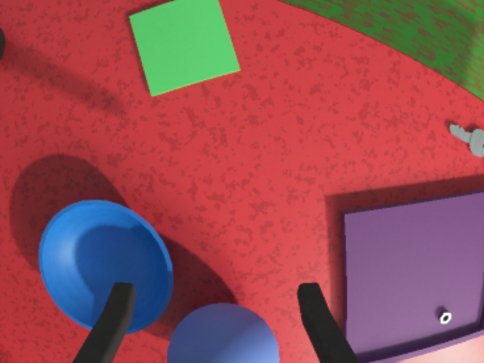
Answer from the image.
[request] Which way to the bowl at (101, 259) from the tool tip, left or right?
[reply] left
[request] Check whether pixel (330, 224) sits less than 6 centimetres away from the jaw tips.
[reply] no
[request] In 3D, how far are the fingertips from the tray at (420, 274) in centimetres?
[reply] 17.0
